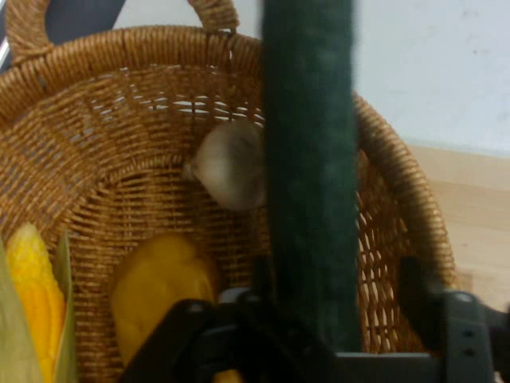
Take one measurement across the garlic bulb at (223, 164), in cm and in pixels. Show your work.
Real size ≈ 4.2 cm
Edge pixels: (221, 125), (226, 208)
Size in the image = sqrt((226 - 221)^2 + (208 - 125)^2) = 83 px
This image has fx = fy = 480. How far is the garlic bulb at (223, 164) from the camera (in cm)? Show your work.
Depth = focal length * real size / size in the image = 480 * 4.2 / 83 = 24.3 cm
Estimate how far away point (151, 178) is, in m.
0.280
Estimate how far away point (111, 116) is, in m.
0.257
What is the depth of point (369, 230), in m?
0.230
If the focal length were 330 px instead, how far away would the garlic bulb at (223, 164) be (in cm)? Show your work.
Depth = focal length * real size / size in the image = 330 * 4.2 / 83 = 16.7 cm
